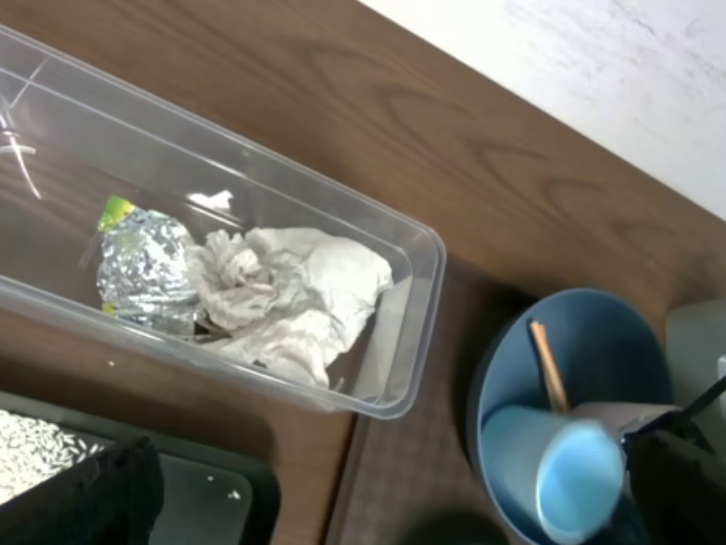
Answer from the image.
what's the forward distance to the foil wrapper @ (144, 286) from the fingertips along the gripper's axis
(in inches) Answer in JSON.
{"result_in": 8.6}

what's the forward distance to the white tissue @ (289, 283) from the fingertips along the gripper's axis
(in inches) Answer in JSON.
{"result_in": 9.8}

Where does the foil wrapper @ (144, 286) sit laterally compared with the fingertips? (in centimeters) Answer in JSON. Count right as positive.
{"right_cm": -15.9}

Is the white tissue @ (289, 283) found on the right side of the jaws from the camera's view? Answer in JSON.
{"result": false}

